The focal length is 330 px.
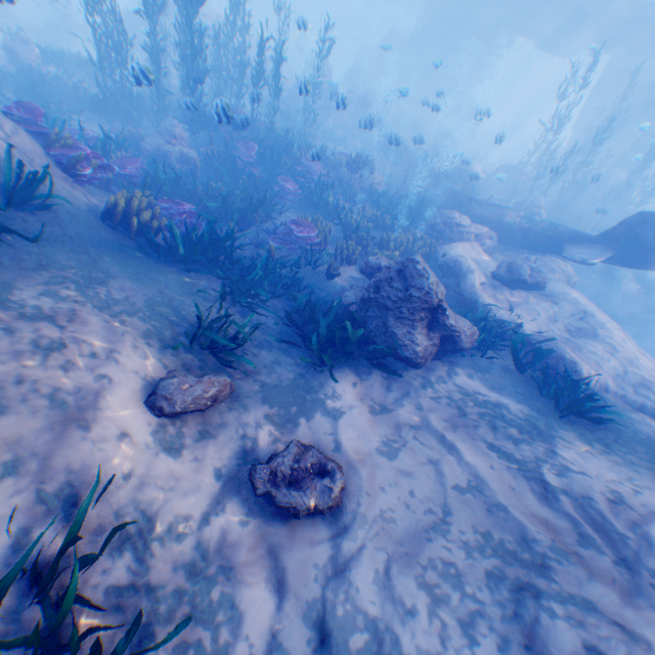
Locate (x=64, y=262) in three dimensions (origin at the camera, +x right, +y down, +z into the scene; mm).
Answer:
(-4587, -1136, 5723)

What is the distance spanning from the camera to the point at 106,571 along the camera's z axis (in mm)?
3174

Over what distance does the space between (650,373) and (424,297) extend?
6.76 meters

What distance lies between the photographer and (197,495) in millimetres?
4043

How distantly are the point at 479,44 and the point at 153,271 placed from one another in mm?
37850

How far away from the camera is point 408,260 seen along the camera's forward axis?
6551 millimetres

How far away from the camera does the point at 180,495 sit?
3.94 m

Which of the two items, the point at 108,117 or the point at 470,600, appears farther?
the point at 108,117

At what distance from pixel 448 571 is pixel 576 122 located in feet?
120

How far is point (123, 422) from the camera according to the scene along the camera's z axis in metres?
4.01

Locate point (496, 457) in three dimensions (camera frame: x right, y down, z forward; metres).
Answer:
(2.59, 2.00, 5.01)

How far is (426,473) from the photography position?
4.79 m

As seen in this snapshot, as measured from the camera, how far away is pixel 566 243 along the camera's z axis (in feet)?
37.6

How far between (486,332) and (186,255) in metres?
7.57

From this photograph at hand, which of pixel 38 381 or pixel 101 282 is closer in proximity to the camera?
pixel 38 381

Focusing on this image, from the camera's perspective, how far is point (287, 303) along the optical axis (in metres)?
8.18

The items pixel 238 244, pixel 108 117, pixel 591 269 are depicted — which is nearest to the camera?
pixel 238 244

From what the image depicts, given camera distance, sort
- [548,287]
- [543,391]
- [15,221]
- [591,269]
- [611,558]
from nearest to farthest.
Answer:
[611,558] → [15,221] → [543,391] → [548,287] → [591,269]

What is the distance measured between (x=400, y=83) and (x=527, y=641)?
45958mm

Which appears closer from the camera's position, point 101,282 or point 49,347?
point 49,347

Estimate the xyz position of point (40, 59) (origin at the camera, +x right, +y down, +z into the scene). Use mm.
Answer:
(-12895, -12022, 14711)

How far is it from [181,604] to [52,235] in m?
6.40

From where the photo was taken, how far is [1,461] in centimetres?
307
